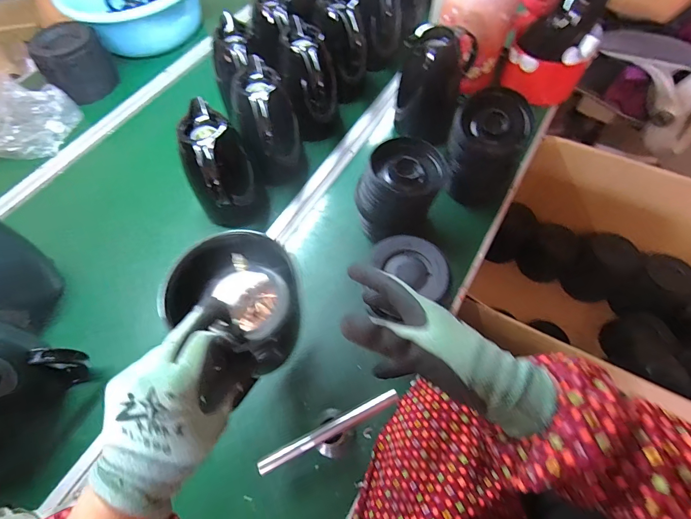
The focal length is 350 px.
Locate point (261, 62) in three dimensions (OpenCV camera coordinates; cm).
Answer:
(-15.3, -35.8, 64.1)

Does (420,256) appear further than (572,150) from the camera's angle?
No

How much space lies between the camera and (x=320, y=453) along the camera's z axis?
501 mm

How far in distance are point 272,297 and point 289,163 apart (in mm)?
430

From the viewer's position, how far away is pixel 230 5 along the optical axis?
1.155m

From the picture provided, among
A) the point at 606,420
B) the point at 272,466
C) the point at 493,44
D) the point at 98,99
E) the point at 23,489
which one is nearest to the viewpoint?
the point at 606,420

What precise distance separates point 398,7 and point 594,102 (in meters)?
0.869

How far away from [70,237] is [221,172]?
13.82 inches

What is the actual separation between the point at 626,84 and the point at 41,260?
5.266 ft

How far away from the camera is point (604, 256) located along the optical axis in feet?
3.027

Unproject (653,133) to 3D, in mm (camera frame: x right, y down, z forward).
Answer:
(997, -409, 1165)

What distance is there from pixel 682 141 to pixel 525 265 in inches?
35.22

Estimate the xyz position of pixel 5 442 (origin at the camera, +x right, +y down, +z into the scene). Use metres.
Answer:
(-0.493, 0.265, 0.502)

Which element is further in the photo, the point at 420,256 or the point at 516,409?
the point at 420,256

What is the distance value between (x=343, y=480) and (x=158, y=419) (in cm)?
35.1

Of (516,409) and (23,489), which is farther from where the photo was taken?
(23,489)

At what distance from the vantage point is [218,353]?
0.932 feet

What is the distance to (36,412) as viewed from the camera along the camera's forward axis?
1.721 feet

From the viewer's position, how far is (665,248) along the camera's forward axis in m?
0.951

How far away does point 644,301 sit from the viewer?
0.910 metres

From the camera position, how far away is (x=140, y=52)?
38.24 inches

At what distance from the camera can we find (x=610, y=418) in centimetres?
22.9

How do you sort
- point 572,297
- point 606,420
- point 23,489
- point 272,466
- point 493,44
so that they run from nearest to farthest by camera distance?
1. point 606,420
2. point 272,466
3. point 23,489
4. point 493,44
5. point 572,297
